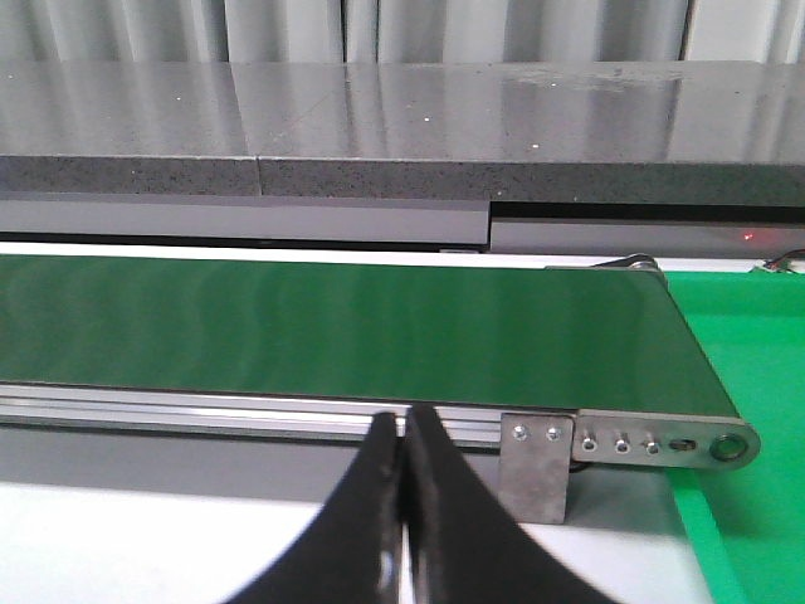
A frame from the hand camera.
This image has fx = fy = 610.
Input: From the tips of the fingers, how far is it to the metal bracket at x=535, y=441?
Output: 186 millimetres
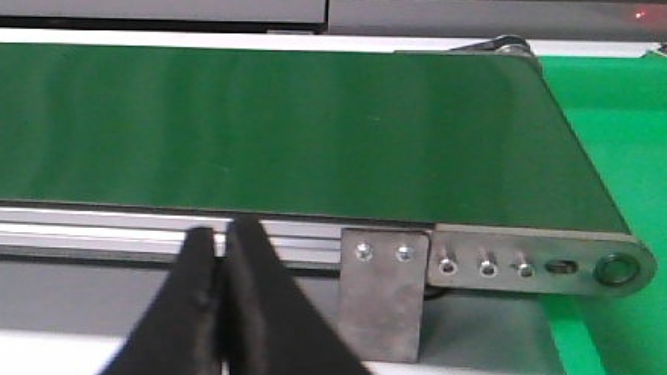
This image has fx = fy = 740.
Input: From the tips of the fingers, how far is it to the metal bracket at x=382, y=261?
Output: 184 millimetres
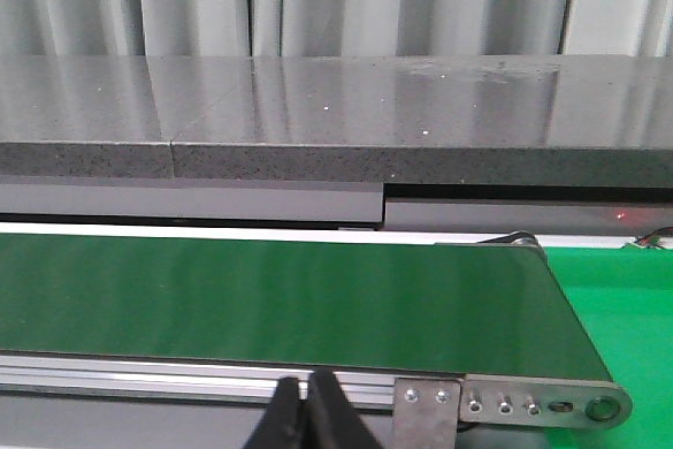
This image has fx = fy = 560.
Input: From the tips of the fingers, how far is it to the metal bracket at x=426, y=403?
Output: 184 millimetres
